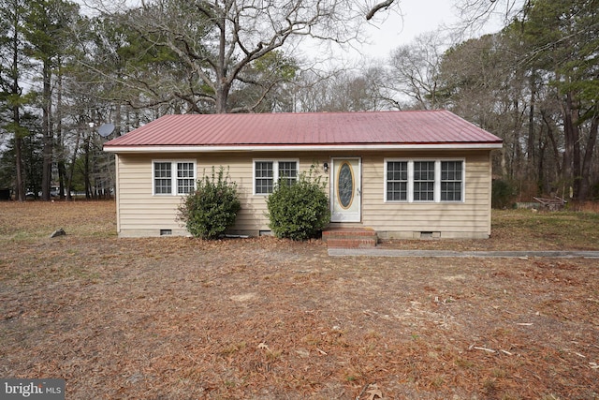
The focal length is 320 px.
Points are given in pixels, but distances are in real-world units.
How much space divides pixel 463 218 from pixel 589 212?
1113 centimetres

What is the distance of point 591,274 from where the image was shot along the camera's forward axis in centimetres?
536

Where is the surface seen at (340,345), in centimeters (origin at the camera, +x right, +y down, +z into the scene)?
(38, 136, 302)

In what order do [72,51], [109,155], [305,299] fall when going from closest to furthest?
[305,299]
[72,51]
[109,155]

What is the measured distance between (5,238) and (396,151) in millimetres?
11175

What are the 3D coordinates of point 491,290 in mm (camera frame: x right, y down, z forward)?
(2752, 1299, 4598)

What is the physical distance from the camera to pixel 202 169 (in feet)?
31.2

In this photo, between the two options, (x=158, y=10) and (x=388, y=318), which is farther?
(x=158, y=10)

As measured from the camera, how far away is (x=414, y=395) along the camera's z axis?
90.6 inches

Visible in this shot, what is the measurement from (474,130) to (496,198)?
11.6 m

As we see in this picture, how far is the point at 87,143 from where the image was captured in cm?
2741

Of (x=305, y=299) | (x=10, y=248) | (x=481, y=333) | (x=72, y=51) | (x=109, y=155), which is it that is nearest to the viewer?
(x=481, y=333)

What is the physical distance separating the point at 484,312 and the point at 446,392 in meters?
1.87

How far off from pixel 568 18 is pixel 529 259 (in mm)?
5938

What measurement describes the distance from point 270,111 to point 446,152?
16.3m

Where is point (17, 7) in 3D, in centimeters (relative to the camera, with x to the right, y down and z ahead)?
(-1973, -1342, 2247)

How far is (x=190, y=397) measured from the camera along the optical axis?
2.29 metres

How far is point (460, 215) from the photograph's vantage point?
9.05 metres

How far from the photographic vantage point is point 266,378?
2516 millimetres

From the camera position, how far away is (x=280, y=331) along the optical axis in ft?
10.9

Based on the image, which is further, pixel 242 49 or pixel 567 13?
pixel 242 49

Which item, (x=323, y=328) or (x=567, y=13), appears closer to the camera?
(x=323, y=328)

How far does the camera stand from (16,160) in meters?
26.3
